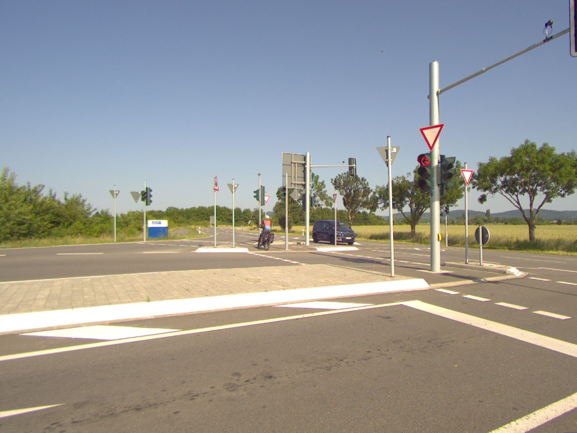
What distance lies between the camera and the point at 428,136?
36.2ft

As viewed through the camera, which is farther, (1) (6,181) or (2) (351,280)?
(1) (6,181)

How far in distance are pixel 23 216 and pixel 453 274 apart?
32978 mm

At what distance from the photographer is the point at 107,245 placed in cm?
1720

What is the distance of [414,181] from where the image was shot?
11.0 metres

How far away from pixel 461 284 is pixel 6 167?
32.7m

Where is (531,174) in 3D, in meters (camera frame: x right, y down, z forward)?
(24.05, -3.95, 36.05)

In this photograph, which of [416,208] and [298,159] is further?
[416,208]

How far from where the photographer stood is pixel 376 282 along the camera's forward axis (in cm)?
782

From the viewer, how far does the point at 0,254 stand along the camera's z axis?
12.2m

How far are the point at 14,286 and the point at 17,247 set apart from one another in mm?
10007

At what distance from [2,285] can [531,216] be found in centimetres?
3779

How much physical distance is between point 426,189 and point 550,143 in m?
27.6

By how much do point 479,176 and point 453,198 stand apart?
6969mm

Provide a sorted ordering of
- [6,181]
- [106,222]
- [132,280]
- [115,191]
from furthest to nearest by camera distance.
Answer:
1. [106,222]
2. [6,181]
3. [115,191]
4. [132,280]

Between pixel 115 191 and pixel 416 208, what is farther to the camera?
pixel 416 208

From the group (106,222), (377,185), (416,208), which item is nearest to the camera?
(106,222)

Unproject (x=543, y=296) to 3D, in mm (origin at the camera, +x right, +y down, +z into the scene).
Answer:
(4993, 1508, 7134)

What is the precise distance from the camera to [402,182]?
154 ft

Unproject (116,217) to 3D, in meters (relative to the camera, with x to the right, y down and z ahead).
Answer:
(-21.78, 0.08, 47.83)

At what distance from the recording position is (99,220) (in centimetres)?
4143

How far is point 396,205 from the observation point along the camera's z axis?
160 feet

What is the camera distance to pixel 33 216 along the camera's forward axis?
31.3 meters
